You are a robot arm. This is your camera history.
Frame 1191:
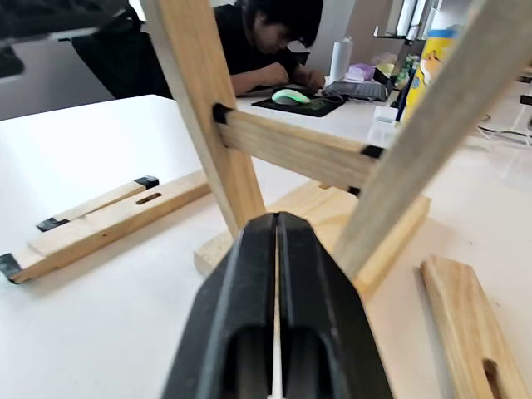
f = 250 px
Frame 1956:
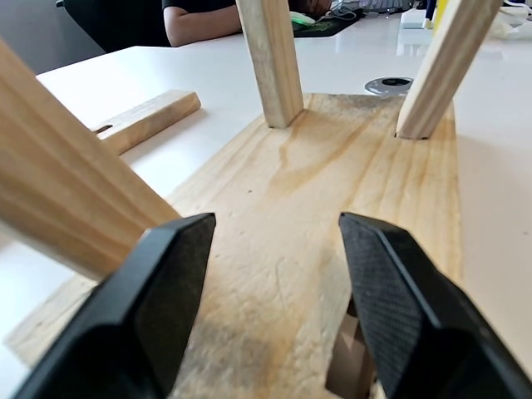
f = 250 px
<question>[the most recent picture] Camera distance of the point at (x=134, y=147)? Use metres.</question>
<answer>0.234 m</answer>
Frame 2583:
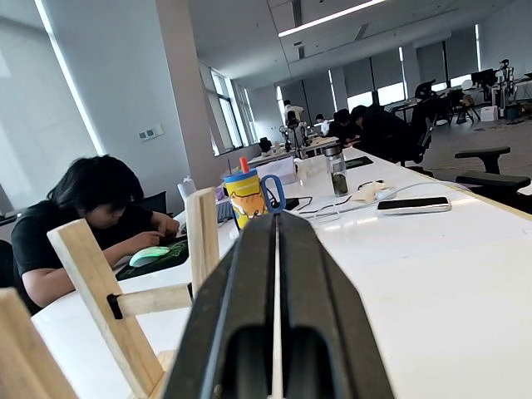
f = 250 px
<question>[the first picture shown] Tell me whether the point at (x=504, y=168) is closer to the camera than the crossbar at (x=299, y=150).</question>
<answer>no</answer>
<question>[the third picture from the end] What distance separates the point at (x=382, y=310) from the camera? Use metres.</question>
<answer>0.196 m</answer>
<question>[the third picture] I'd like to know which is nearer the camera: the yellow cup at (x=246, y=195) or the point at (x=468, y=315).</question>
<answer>the point at (x=468, y=315)</answer>
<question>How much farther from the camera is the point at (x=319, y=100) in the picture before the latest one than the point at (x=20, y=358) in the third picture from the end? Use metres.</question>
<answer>0.078 m</answer>
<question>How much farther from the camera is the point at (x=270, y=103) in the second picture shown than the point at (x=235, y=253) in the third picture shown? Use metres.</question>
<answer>0.124 m</answer>
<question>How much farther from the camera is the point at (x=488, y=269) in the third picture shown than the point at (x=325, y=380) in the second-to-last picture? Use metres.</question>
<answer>0.282 m</answer>
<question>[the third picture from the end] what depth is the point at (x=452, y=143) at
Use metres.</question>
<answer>0.079 m</answer>
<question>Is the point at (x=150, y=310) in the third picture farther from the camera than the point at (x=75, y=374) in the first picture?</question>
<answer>yes</answer>
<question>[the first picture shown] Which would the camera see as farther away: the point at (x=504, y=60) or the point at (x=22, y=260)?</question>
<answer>the point at (x=22, y=260)</answer>
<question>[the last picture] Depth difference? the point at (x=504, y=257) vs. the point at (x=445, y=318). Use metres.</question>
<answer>0.070 m</answer>
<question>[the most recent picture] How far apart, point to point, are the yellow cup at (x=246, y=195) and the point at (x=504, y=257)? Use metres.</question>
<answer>0.468 m</answer>
